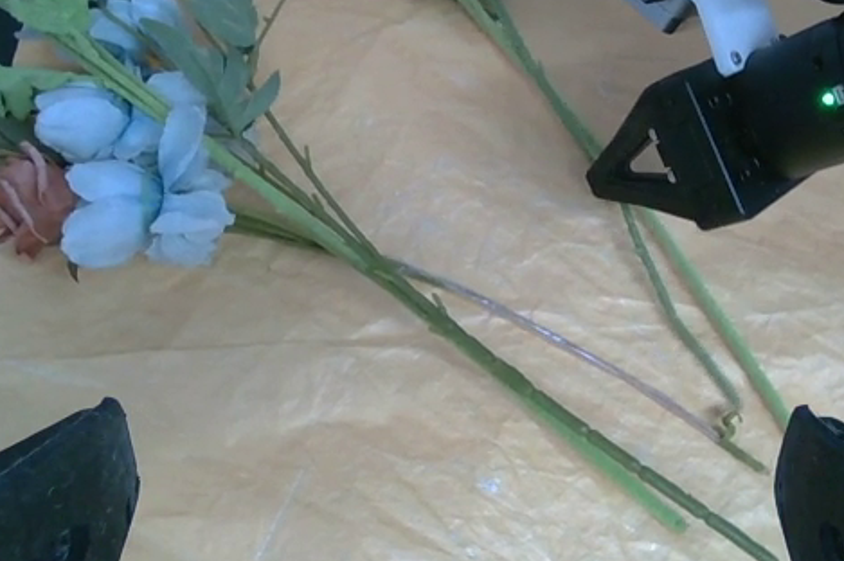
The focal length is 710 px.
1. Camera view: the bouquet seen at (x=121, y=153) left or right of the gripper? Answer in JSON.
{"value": "left"}
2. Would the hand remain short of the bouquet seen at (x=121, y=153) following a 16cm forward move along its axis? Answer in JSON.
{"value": true}
